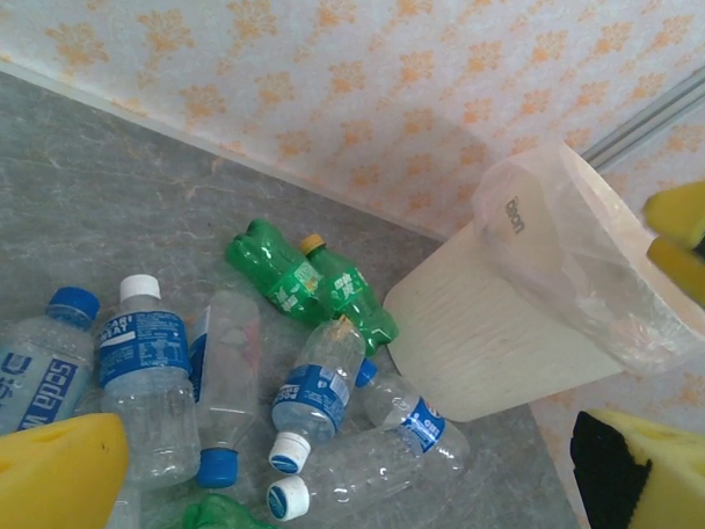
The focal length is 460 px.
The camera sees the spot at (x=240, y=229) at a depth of 544 millimeters.
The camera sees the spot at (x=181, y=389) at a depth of 328 millimeters.
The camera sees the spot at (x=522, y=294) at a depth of 466 millimeters.
